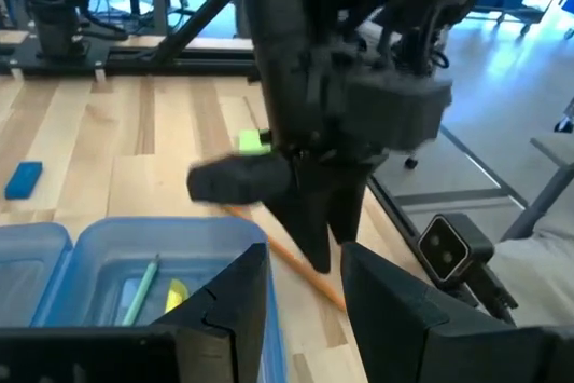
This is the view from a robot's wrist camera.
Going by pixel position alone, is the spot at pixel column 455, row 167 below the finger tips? no
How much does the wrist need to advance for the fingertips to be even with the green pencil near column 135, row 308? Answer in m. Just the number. 0.11
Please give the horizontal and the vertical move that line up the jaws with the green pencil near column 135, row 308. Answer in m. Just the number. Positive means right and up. (-0.11, -0.11)
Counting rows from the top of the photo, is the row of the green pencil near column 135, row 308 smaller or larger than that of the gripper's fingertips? larger
